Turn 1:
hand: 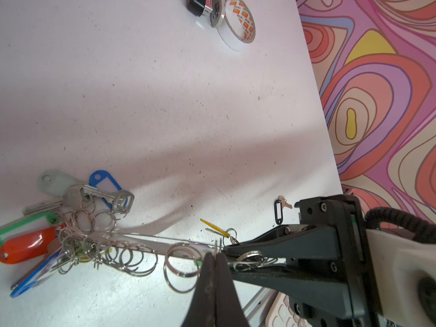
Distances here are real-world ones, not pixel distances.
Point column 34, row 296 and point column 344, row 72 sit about 80.6 centimetres from each other.
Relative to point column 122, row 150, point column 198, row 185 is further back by 5.9 centimetres.
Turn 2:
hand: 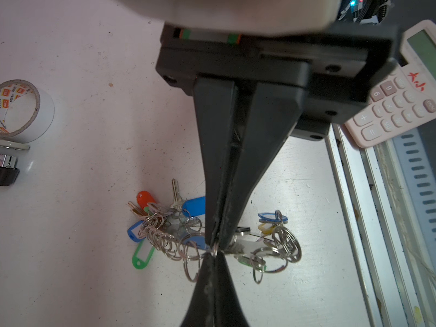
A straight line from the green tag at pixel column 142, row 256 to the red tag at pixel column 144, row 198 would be 7.2 centimetres long.
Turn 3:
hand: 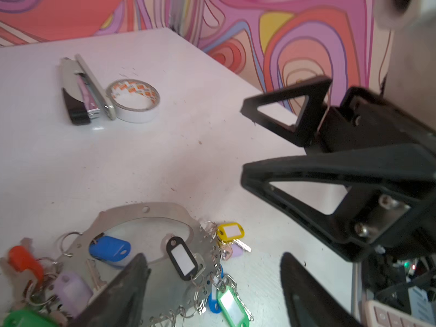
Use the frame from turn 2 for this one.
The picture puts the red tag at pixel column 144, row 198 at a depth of 26.1 centimetres.
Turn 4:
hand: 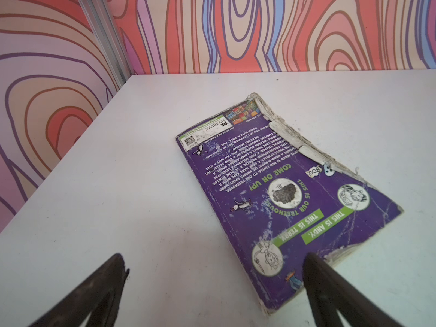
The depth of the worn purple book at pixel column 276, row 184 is 17.8 centimetres.
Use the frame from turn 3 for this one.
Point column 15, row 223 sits 19.1 centimetres from the camera.
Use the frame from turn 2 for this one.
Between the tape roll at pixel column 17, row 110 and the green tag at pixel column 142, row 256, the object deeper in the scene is the tape roll.
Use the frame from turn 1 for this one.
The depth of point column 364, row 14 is 52.2 centimetres.
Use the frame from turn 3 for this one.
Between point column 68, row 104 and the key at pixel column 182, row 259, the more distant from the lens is point column 68, row 104.
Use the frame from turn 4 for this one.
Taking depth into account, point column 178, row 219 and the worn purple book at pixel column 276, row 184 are 10.4 centimetres apart.
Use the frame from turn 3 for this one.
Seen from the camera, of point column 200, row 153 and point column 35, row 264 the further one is point column 200, row 153.
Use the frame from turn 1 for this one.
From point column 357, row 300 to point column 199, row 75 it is 31.1 centimetres.
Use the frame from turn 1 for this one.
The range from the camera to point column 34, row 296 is 16.0 centimetres.
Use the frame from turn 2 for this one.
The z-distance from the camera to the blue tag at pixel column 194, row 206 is 25.8 centimetres.
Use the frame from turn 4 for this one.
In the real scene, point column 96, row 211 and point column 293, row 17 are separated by 42.7 centimetres, point to point.
